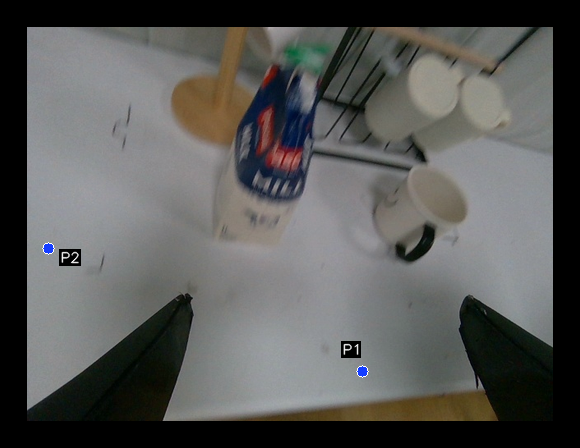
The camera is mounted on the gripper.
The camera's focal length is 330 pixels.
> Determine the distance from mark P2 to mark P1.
33.9 cm
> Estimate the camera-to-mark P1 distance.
35.6 cm
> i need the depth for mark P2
30.3 cm
